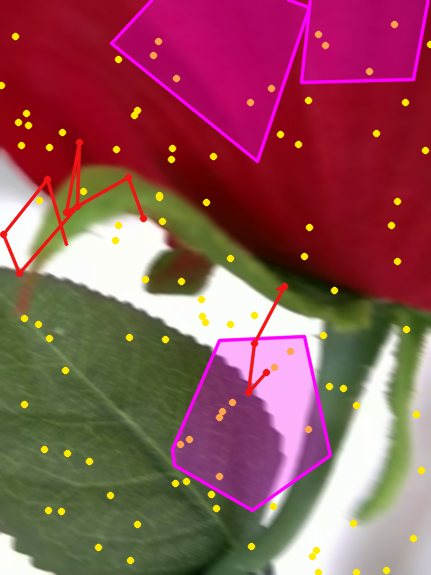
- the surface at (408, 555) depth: 20.6cm.
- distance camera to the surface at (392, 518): 20.2cm.
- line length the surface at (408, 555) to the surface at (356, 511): 3.0cm.
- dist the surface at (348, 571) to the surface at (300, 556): 2.2cm.
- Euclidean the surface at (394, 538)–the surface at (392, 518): 1.0cm.
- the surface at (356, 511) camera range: 20.1cm.
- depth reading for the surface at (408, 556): 20.6cm.
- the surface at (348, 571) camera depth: 20.7cm.
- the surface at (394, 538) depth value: 20.4cm.
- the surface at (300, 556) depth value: 20.5cm.
